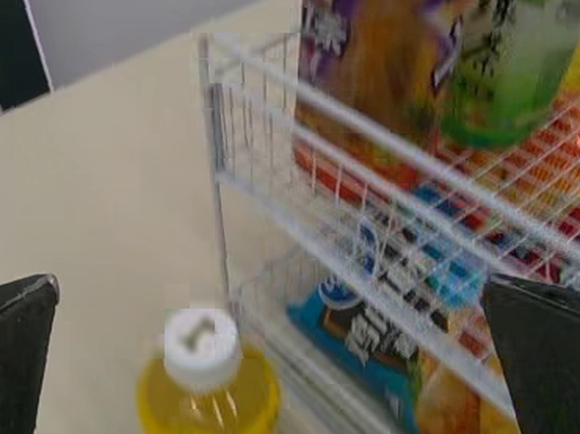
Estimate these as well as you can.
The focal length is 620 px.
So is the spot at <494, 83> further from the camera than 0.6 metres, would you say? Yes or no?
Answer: no
